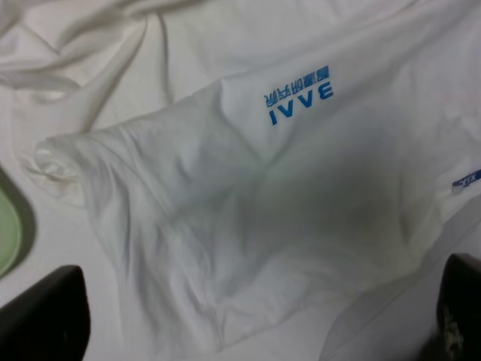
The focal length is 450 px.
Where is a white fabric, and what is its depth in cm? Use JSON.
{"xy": [234, 219], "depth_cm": 32.8}
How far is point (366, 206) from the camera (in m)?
0.371
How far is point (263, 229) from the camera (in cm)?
33.8
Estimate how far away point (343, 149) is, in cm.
36.0
